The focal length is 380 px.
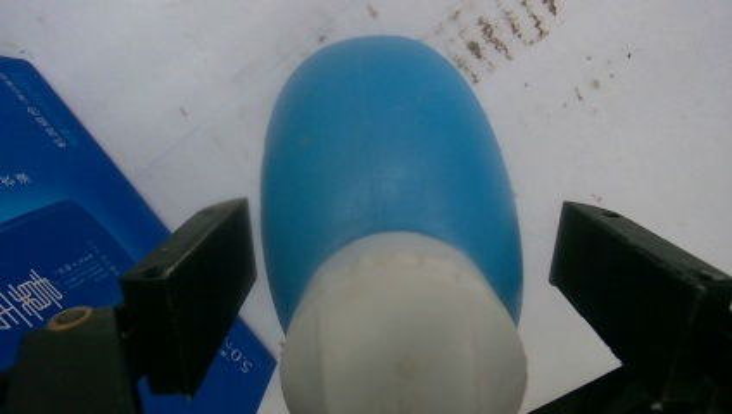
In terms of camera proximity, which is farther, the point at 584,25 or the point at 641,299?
the point at 584,25

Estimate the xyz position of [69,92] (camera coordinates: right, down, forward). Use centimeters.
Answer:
(-17.9, -6.9, 22.5)

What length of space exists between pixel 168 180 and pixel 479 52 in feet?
0.668

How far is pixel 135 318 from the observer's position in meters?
0.066

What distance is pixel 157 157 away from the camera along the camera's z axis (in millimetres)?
233

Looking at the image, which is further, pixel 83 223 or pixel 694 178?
pixel 694 178

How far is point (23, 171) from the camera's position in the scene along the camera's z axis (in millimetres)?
176

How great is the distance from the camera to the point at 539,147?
22.2 cm

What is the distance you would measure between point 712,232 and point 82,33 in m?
0.401

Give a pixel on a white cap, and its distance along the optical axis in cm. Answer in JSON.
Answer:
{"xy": [401, 337], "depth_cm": 3.7}

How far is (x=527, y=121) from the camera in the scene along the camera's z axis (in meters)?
0.219

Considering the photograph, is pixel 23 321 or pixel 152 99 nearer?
pixel 23 321

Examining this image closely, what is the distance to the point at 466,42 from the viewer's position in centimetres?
20.9

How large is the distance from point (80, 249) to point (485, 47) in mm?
236

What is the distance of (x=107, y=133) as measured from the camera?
23.0cm

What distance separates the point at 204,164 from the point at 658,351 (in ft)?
0.759

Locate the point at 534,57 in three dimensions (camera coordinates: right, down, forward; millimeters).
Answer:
(96, -84, 210)

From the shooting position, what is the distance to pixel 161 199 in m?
0.240
